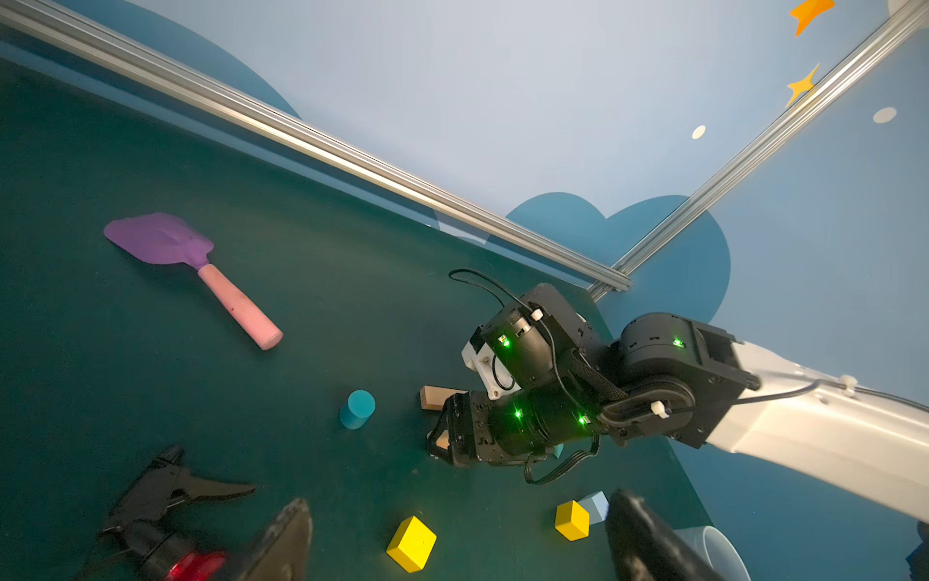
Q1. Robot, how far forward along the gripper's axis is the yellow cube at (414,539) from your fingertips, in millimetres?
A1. 124

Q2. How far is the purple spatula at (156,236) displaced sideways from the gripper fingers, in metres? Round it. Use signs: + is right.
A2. -0.30

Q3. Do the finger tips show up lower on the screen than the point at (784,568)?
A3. no

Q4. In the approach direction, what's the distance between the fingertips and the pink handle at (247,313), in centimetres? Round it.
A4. 24

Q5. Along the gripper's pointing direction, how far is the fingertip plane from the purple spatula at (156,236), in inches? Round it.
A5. 11

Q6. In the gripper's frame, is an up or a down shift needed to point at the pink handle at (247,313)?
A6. down

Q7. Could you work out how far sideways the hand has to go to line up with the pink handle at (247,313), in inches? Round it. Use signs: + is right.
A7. -8

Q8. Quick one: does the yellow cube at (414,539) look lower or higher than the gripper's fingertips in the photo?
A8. lower

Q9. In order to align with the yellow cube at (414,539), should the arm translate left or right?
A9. left

